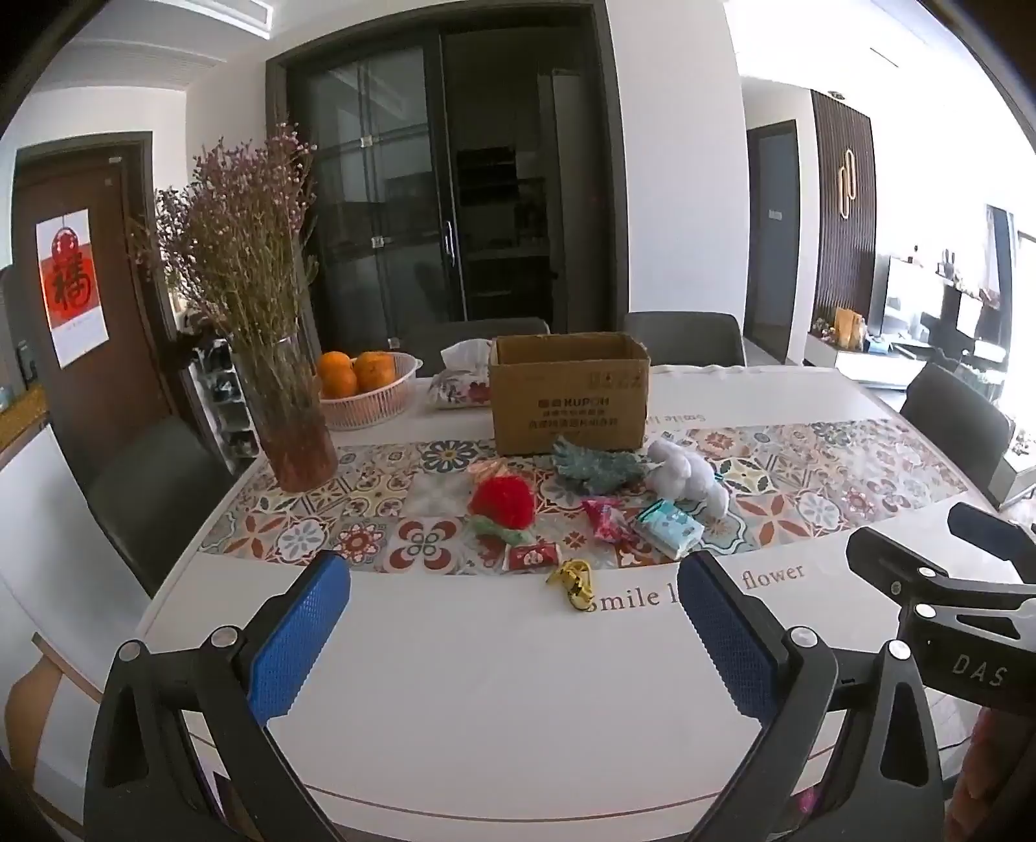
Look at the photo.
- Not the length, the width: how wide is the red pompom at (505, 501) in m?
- Approximately 0.07 metres
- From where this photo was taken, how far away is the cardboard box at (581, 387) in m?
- Approximately 0.55 metres
